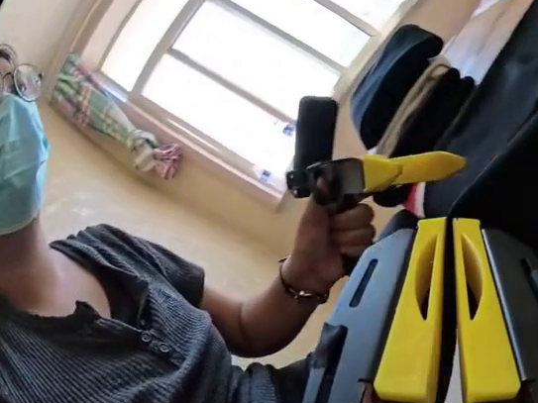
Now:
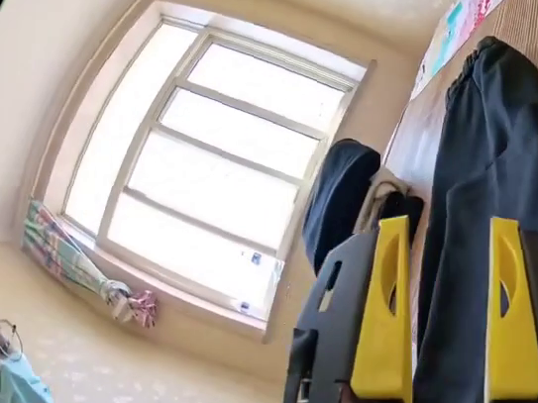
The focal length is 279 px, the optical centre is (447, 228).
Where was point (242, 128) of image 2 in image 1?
[299, 10]
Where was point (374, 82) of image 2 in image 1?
out of view
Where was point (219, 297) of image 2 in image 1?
[242, 162]
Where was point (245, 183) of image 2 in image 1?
[291, 61]
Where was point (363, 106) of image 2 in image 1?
[422, 13]
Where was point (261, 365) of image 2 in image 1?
[269, 233]
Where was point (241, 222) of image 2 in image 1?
[279, 96]
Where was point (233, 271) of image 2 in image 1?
[261, 141]
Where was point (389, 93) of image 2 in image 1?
[450, 8]
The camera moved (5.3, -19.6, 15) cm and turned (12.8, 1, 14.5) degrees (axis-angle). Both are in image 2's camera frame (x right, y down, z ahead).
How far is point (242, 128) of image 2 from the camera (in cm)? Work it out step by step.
In image 1: (299, 10)
Lens distortion: too large to triangulate
Estimated depth: about 174.7 cm
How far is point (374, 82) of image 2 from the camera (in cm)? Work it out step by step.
In image 1: out of view, so can't triangulate
Estimated depth: about 183.4 cm
